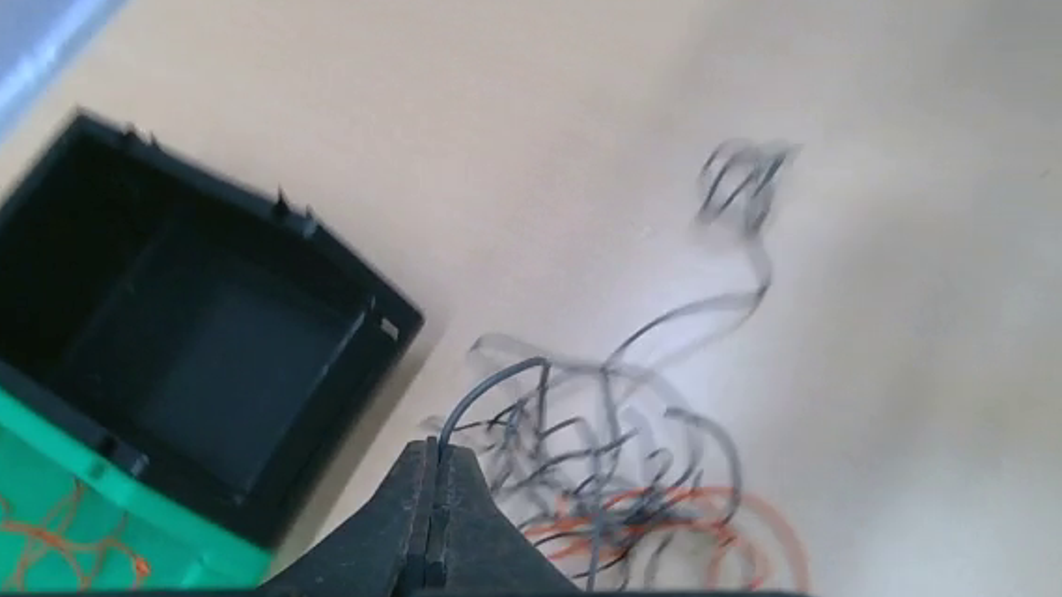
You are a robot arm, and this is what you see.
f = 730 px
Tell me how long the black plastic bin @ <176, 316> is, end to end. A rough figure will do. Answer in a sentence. That's around 18 centimetres.
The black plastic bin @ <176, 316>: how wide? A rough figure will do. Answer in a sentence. I'd put it at 12 centimetres.
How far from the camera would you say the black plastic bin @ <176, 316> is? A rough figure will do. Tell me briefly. Roughly 37 centimetres.
